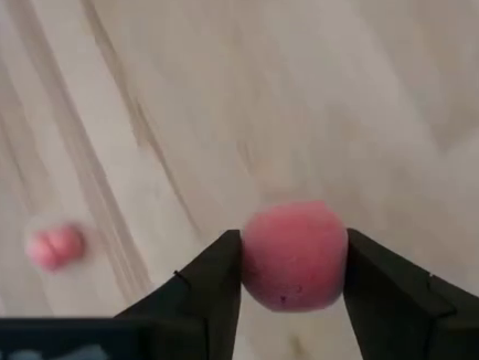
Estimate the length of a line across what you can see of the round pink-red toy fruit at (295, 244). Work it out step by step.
True size ~ 2.9 cm
Opposite edges: (294, 204), (297, 312)
Size in pixels = sqrt((297 - 294)**2 + (312 - 204)**2) = 108 px
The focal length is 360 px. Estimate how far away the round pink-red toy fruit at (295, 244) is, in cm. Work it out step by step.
Depth = focal length * true size / size in pixels = 360 * 2.9 / 108 = 9.7 cm
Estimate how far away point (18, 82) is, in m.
0.275
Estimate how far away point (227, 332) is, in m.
0.079
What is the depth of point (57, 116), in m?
0.260
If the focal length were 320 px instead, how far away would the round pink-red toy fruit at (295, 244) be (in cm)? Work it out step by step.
Depth = focal length * true size / size in pixels = 320 * 2.9 / 108 = 8.6 cm
